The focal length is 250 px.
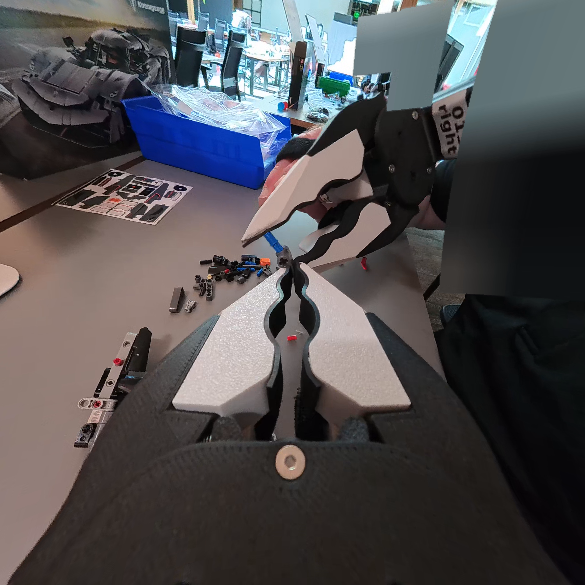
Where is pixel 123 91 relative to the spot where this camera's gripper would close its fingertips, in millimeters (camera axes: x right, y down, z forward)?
(-334, -382, 334)

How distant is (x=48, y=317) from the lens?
0.249 meters

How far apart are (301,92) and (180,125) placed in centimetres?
154.1

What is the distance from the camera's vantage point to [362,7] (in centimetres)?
461.8

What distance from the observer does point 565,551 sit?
19.0 centimetres

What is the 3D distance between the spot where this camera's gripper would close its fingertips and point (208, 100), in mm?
562

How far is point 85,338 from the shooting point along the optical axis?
24.1 centimetres

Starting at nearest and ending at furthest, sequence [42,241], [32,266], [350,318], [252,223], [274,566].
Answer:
[274,566], [350,318], [252,223], [32,266], [42,241]

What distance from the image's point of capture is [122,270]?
30.8 centimetres

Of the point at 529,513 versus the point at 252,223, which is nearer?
the point at 252,223

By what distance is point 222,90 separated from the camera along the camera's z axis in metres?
2.666

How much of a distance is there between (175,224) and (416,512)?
1.419ft

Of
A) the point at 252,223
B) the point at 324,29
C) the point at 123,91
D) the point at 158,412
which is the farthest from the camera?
the point at 324,29

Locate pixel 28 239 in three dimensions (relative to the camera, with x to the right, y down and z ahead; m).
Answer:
(-0.343, -0.068, 0.318)

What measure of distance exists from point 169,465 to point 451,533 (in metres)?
0.052

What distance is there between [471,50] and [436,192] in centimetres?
558.0

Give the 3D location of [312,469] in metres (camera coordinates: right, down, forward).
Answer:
(0.004, 0.035, 0.048)

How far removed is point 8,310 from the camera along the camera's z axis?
24.7 cm

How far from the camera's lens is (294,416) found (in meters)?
0.223

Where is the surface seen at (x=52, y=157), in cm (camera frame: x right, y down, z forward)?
(-41.8, -23.5, 42.8)

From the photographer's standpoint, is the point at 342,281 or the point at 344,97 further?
the point at 344,97

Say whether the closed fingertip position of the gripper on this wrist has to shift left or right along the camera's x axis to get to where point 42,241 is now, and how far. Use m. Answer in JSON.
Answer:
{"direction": "left", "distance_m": 0.326}

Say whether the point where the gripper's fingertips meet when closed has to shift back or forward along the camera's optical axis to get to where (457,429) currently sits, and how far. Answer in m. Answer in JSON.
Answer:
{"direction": "back", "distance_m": 0.093}

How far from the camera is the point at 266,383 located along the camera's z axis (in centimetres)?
6.9

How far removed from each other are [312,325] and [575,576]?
1.005ft

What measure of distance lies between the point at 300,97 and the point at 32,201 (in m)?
1.748
